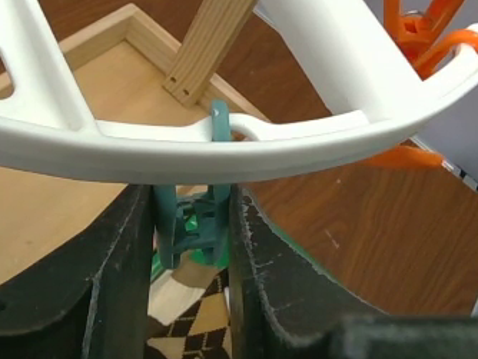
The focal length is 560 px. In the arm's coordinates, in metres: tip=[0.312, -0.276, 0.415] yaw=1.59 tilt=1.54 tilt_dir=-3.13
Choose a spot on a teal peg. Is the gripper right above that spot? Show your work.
Teal peg: pixel (191, 241)
Going straight down, the gripper lands at: (190, 193)
Offset right in the image ≈ 0.001 m
Offset up in the image ≈ -0.013 m
Image right, in the arm's axes = (cos(yaw), sin(yaw)) = (cos(1.59), sin(1.59)) = (-0.019, 1.000)
Image up, in the arm's axes = (-sin(yaw), cos(yaw)) = (-1.000, -0.019)
Move = offset right * image right + offset up * image up = 0.001 * (-0.019, 1.000) + (-0.013) * (-1.000, -0.019) = (0.013, 0.001) m
New position = tip + move = (0.312, -0.276) + (0.013, 0.001) = (0.325, -0.275) m
Length of the move = sqrt(0.013^2 + 0.001^2) = 0.013 m
Lined up (within 0.02 m)? 0.013 < 0.02, so yes
